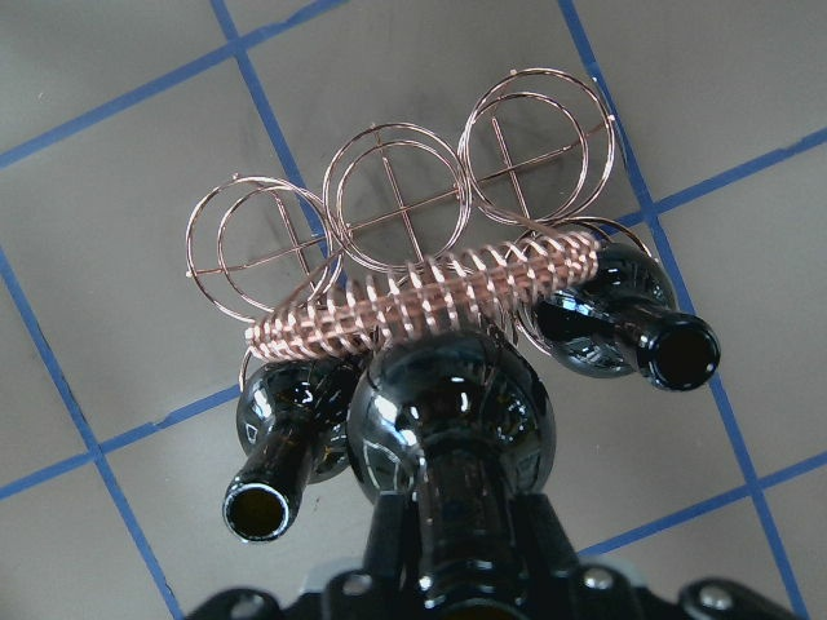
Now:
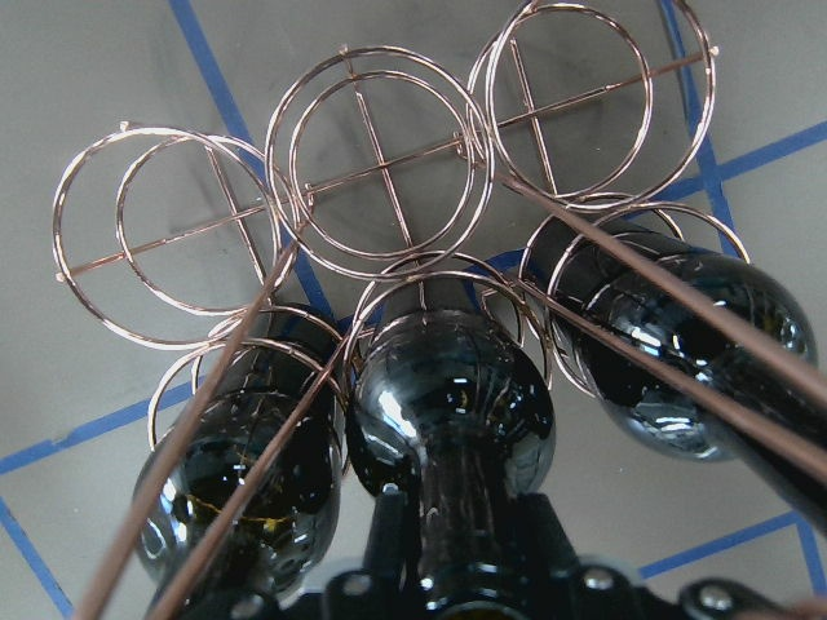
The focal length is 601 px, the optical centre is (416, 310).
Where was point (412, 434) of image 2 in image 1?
moved
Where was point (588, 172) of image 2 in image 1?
[553, 207]
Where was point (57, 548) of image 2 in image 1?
[150, 512]
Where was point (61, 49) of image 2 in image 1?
[178, 135]
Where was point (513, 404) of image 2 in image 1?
moved
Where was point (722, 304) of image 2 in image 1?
[615, 270]
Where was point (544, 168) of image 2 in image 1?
[521, 206]
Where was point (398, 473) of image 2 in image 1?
moved
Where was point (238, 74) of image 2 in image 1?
[300, 148]
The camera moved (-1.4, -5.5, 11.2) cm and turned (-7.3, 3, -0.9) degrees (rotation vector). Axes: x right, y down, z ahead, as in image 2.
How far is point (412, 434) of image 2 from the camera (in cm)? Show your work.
Match in image 1: it moved, so can't triangulate
Depth by eye ~ 17.6 cm
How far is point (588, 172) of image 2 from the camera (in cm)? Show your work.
Match in image 1: (553, 207)
Lens distortion: small
Corrected for the turn = (553, 207) rotated by (7.3, -3, 0.9) degrees = (526, 130)
Parallax in x = 526 - 588 = -62 px
Pixels from centre = 526 - 416 = 110 px
Depth = (focal length * move right - pixels from centre * move ahead) / parallax = (601 * (-1.4) - 110 * 11.2) / (-62) = (-841.4 - 1232) / (-62) = -2073.4 / (-62) = 33.4 cm
